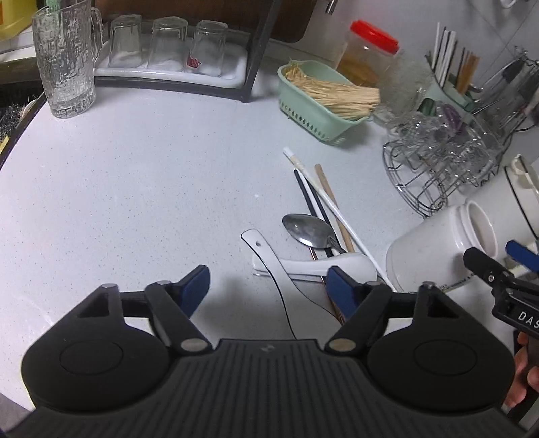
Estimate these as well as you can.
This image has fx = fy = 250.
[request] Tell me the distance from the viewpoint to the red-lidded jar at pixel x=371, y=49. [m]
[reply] 0.325 m.
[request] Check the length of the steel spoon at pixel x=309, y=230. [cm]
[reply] 6.3 cm.
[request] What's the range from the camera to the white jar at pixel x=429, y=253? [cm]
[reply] 21.9 cm.
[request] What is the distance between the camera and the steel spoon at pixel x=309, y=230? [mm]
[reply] 267 mm.
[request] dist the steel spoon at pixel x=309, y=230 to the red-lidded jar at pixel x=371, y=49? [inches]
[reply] 12.5 in.
